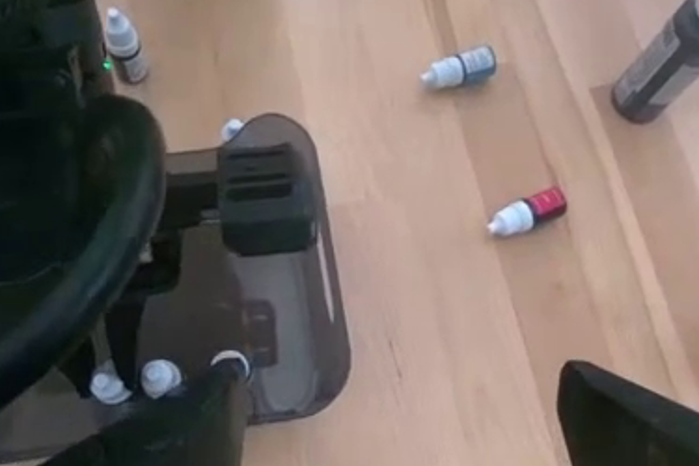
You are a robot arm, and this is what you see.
Name the horizontal side of the gripper, as seen in the picture, where the white cap at (161, 371) is. Return JSON.
Answer: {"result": "left"}
Is the small white-capped bottle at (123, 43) more than 65 centimetres from the gripper's fingertips in a straight line? Return JSON.
Answer: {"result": false}
Is a 10 centimetres forward movement of the gripper going to undershoot the white cap at (161, 371) with the fingertips? Return JSON.
Answer: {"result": true}
